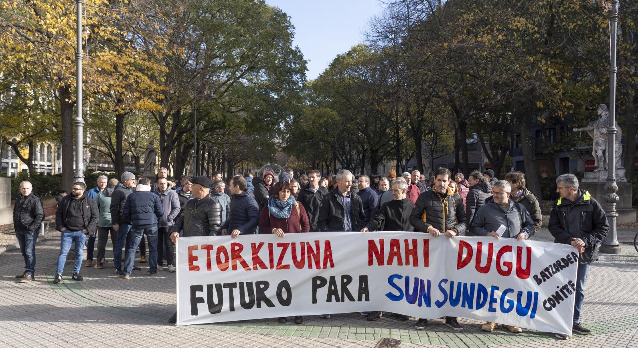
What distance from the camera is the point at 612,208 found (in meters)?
12.3

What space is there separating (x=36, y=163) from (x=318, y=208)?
76.1 metres

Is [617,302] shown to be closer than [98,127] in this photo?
Yes

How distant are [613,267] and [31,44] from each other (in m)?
14.4

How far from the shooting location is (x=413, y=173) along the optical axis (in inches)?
455

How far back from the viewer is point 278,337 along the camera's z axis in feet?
17.2

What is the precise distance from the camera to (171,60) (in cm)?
1870

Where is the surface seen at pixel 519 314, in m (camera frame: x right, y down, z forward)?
(2.18, 1.52, 5.46)

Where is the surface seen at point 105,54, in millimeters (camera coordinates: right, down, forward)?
(-6256, -3505, 14711)

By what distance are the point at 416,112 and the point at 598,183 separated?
1030 cm

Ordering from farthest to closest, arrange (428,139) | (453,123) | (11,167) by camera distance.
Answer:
(11,167) > (428,139) > (453,123)

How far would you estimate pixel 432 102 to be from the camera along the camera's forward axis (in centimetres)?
2503

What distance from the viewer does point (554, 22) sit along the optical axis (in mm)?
18688

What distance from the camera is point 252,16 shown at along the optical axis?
28016 mm

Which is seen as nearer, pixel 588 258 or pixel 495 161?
pixel 588 258

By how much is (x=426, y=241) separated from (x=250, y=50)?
2409 cm

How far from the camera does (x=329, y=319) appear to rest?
594cm

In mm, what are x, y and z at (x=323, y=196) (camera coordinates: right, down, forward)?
(57, 323, 7086)

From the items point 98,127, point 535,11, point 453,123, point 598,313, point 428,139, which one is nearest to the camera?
point 598,313

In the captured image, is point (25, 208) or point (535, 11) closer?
point (25, 208)

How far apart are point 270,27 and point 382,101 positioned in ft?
35.5

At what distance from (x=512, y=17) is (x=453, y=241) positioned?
14505mm

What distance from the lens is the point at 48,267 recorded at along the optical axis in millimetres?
9359
